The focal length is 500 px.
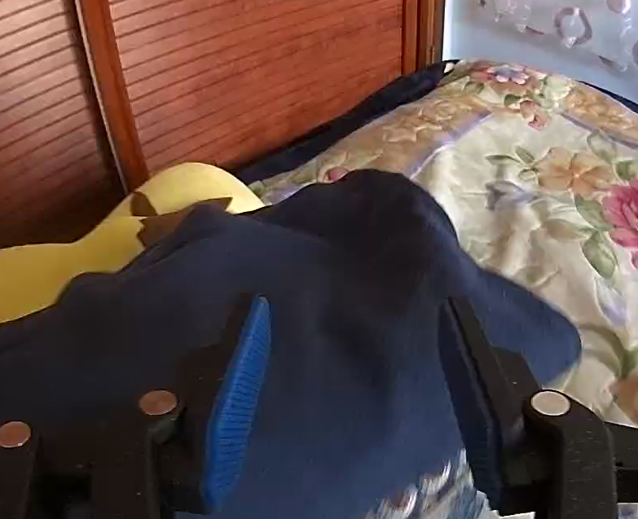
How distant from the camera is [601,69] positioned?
1418 mm

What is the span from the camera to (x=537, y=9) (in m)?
1.464

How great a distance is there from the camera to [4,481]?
0.199 feet

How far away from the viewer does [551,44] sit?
1.499 metres

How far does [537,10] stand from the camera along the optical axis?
1471mm
